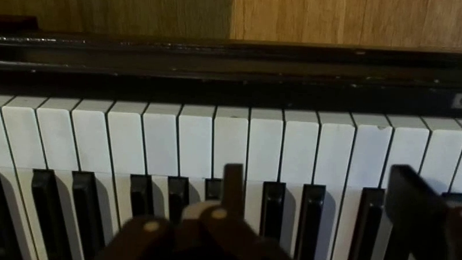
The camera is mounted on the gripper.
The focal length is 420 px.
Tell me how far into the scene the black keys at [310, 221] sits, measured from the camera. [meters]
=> Estimated at 0.300 m.
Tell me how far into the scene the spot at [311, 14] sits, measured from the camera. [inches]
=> Looks like 38.1 in.
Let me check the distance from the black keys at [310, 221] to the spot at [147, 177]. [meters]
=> It comes to 0.120 m.
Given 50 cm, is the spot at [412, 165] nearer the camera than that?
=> Yes.
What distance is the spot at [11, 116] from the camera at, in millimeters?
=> Somewhere near 285 mm.
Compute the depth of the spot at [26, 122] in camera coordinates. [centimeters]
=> Maybe 28.6 cm.
